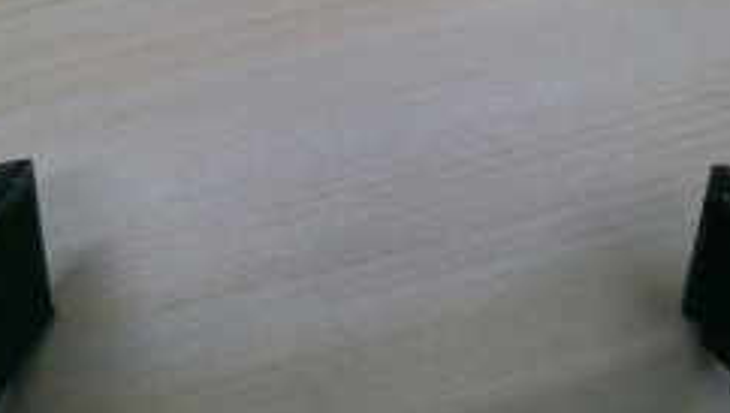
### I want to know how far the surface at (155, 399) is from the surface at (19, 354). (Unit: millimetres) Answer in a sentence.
It comes to 20mm.

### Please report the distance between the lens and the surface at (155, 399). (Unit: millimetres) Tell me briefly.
Close to 94mm.

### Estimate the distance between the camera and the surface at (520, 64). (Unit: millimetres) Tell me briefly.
Maybe 117mm.

